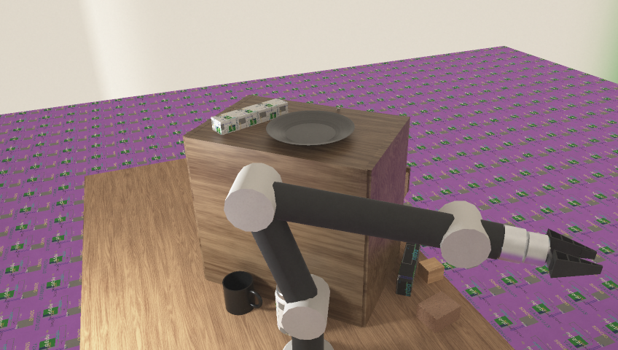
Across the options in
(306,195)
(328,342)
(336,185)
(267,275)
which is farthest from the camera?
(267,275)

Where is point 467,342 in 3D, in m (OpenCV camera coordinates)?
(0.370, 0.391, 1.174)

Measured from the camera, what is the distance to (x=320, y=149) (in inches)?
43.71

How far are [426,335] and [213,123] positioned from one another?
2.347ft

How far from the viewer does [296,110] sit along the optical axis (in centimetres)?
132.0

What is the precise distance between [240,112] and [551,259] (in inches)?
29.32

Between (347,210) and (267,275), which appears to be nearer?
(347,210)

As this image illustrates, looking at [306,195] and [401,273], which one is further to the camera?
[401,273]

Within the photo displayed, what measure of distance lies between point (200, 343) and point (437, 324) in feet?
1.846

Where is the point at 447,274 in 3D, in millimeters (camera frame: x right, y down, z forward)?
(763, 547, 2762)

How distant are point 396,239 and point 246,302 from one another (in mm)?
489

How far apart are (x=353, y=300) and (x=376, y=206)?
0.358 meters

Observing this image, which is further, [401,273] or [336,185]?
[401,273]

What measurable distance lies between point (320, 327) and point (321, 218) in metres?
0.241

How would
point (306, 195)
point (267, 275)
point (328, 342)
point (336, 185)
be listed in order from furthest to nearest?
point (267, 275), point (328, 342), point (336, 185), point (306, 195)

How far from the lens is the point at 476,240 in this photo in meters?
0.920

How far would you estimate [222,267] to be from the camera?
1338 mm

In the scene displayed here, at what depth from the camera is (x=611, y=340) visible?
232.9cm

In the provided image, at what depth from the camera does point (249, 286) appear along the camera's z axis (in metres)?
1.247

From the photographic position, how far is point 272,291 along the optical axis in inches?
51.09

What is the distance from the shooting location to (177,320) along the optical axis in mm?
1258

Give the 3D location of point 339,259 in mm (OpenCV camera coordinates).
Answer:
(69, 193, 1154)

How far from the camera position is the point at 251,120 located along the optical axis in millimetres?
1228
